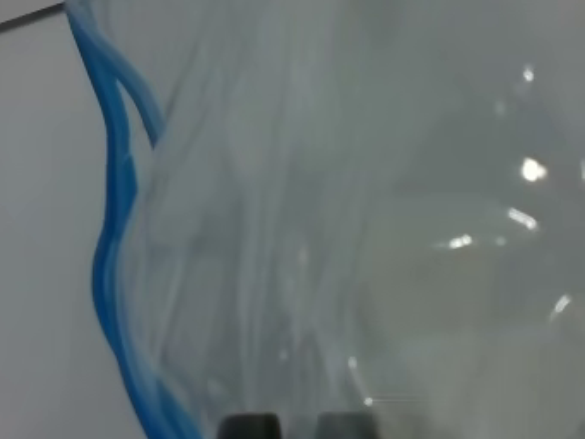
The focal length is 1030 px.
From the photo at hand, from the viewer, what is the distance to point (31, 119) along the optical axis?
0.703 m

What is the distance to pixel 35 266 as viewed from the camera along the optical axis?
754mm

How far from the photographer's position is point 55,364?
80.0cm

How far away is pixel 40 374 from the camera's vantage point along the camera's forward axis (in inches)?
31.50

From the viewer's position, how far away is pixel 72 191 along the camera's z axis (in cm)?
73.3

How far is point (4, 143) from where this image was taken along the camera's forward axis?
0.707 m

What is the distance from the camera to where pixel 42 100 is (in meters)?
0.699
